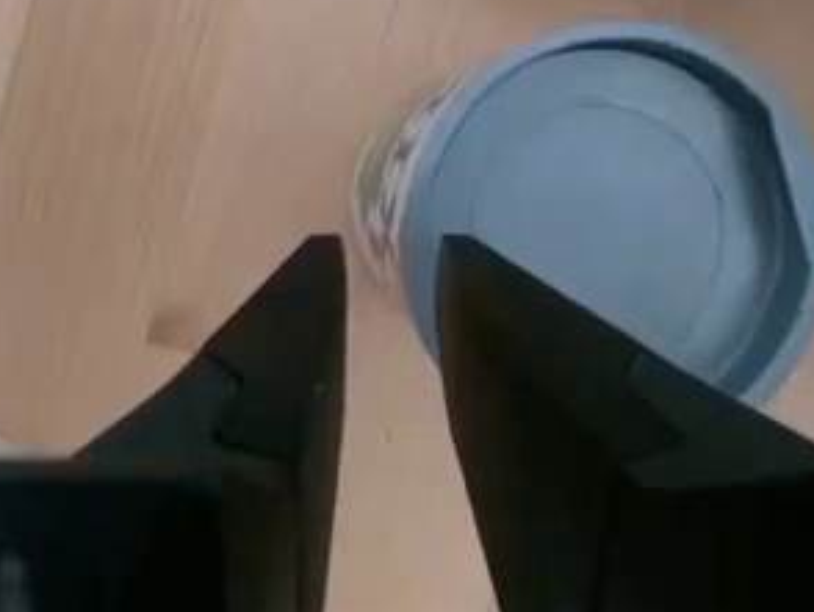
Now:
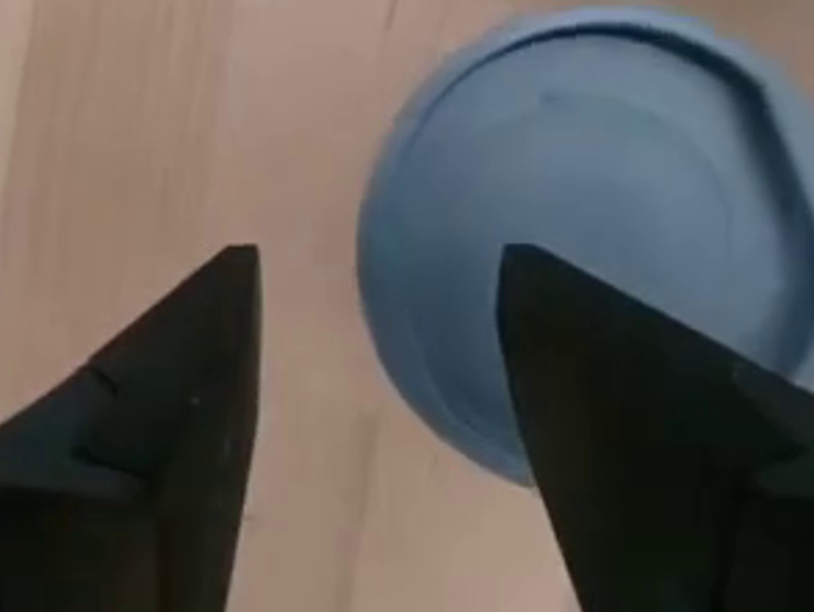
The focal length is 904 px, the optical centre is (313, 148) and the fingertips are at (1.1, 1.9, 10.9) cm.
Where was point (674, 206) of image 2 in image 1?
[675, 211]
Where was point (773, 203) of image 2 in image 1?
[759, 216]
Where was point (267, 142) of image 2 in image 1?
[261, 122]
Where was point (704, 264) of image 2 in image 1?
[696, 265]
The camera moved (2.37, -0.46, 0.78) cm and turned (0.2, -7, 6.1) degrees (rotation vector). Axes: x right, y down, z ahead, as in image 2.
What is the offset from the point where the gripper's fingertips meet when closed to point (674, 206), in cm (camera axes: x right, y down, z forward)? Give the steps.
In image 1: (675, 211)
Lens distortion: small
Without the rotation = (675, 211) rotated by (-0.2, 7, -6.1) degrees = (816, 171)
Parallax in x = 816 - 674 = 142 px
Pixels from centre = 816 - 313 = 503 px
Depth = (focal length × move right - pixels from centre × move ahead) / parallax = (904 × 2.37 - 503 × 0.78) / 142 = (2142.48 - 392.34) / 142 = 1750.14 / 142 = 12.3 cm
Right of the camera = (x - centre x) × depth / focal length = (674 - 313) × 12.3 / 904 = 4.9 cm
Down from the camera = (y - centre y) × depth / focal length = (206 - 148) × 12.3 / 904 = 0.8 cm
Offset = (right, down, depth) - fingertips = (4.9, 0.8, 12.3) - (1.1, 1.9, 10.9) = (3.8, -1.1, 1.4) cm
Between the fingers? no
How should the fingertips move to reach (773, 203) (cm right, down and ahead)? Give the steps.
In image 1: (759, 216)
Lens distortion: small
Without the rotation = (759, 216) rotated by (-0.2, 7, -6.1) degrees = (911, 167)
Parallax in x = 911 - 773 = 138 px
Pixels from centre = 911 - 313 = 598 px
Depth = (focal length × move right - pixels from centre × move ahead) / parallax = (904 × 2.37 - 598 × 0.78) / 138 = (2142.48 - 466.44) / 138 = 1676.04 / 138 = 12.1 cm
Right of the camera = (x - centre x) × depth / focal length = (773 - 313) × 12.1 / 904 = 6.2 cm
Down from the camera = (y - centre y) × depth / focal length = (203 - 148) × 12.1 / 904 = 0.7 cm
Offset = (right, down, depth) - fingertips = (6.2, 0.7, 12.1) - (1.1, 1.9, 10.9) = (5.1, -1.2, 1.2) cm
Between the fingers? no
